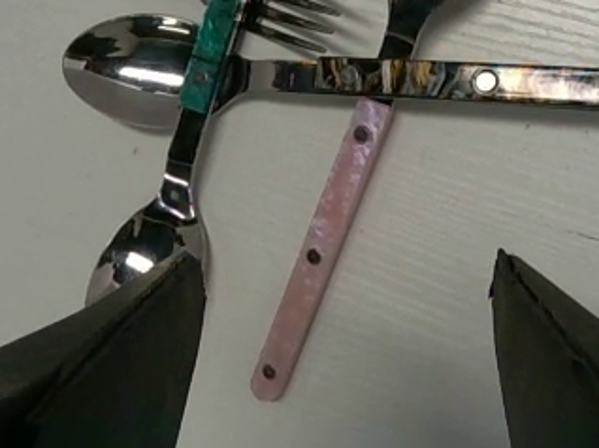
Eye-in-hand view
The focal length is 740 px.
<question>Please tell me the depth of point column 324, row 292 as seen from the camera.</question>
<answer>0.268 m or so.</answer>
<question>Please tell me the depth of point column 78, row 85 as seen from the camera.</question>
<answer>0.275 m or so.</answer>
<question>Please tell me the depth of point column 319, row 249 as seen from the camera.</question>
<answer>0.259 m or so.</answer>
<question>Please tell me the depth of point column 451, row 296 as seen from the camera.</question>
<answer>0.252 m or so.</answer>
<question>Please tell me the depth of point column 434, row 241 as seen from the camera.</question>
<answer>0.252 m or so.</answer>
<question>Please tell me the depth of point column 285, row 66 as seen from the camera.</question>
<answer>0.256 m or so.</answer>
